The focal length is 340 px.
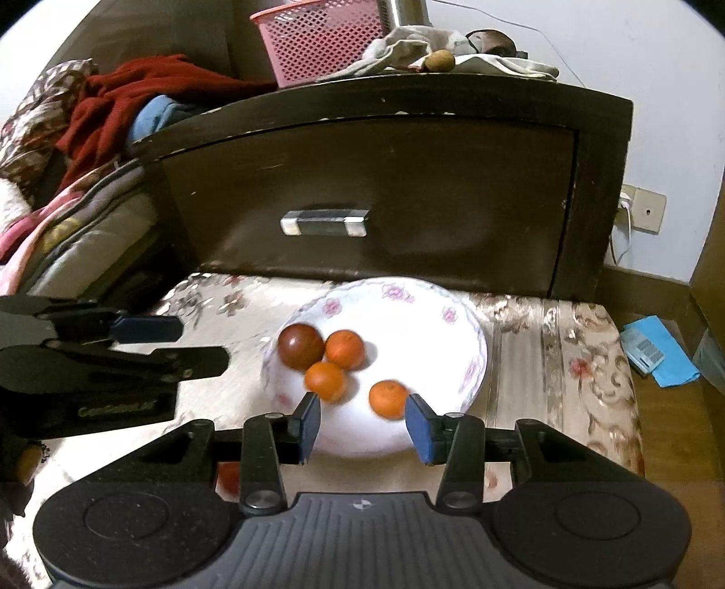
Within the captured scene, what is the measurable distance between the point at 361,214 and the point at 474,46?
0.854ft

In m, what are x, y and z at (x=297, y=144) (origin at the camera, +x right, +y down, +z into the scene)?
(-0.062, -0.161, 0.277)

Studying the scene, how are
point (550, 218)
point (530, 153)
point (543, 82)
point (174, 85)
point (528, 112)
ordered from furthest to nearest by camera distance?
point (174, 85) → point (550, 218) → point (530, 153) → point (528, 112) → point (543, 82)

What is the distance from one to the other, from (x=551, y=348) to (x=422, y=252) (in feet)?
0.498

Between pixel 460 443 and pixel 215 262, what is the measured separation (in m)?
0.430

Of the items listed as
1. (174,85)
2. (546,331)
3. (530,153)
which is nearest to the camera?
(530,153)

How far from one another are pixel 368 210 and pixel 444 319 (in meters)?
0.123

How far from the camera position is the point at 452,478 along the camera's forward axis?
6.3 centimetres

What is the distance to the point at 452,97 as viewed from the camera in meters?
0.207

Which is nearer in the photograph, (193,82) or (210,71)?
(193,82)

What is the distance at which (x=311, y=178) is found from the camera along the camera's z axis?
0.299 metres

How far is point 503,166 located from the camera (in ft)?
0.765

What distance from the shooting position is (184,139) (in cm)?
30.0

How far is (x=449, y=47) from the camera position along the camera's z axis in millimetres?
287

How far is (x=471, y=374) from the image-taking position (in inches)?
9.28

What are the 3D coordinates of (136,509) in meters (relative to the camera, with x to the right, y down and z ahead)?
(-0.043, 0.035, 0.044)

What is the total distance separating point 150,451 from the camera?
65mm

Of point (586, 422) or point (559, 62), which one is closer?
point (586, 422)

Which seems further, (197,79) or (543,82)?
(197,79)

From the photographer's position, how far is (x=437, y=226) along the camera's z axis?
293 mm

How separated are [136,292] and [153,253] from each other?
2.65 inches

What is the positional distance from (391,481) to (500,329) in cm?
16.8

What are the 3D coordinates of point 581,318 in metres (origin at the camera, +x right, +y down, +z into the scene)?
(0.208, -0.001, 0.275)
